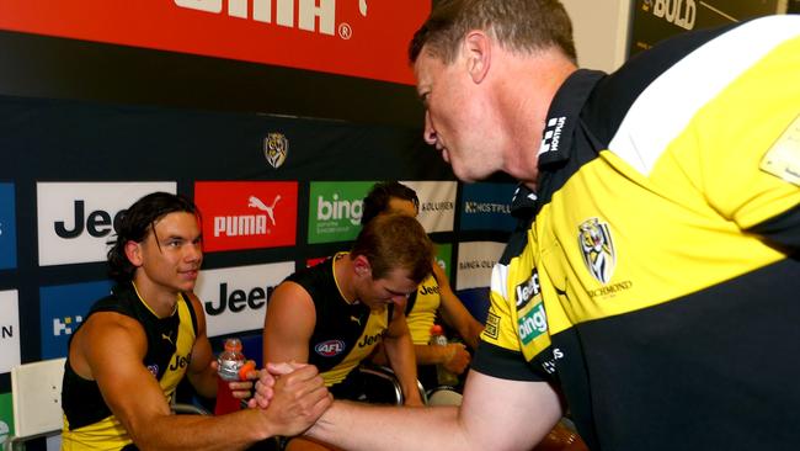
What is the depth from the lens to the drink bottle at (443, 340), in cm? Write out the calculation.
Edges: (439, 324), (448, 388)
Actual size across the line of sight ≈ 33.6 cm
Size in pixels = √((448 − 439)² + (388 − 324)²) = 65 px
Focal length ≈ 620 px
Depth = focal length × actual size ÷ size in pixels = 620 × 33.6 ÷ 65 = 320.5 cm
